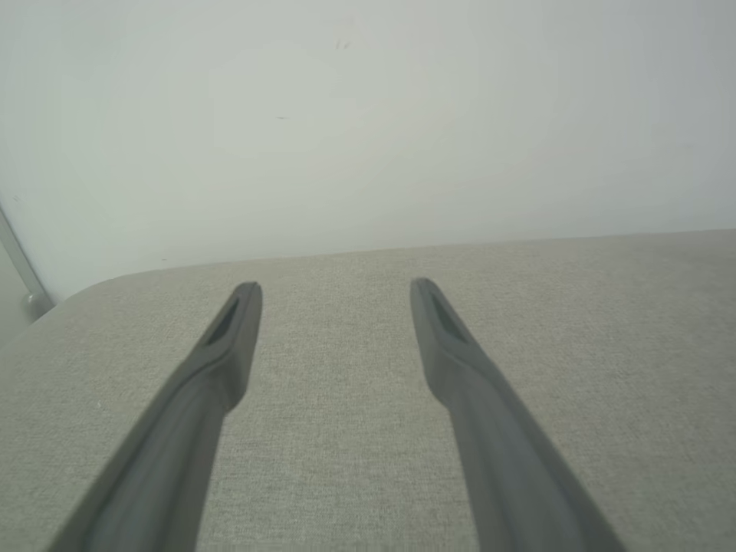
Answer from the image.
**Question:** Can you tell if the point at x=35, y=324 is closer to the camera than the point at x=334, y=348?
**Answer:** nope

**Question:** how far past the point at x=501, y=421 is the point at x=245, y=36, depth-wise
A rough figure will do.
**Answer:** 46 cm.

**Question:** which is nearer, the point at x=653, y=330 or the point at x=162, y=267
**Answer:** The point at x=653, y=330, by the look of it.

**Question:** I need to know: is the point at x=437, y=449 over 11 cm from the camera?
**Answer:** yep

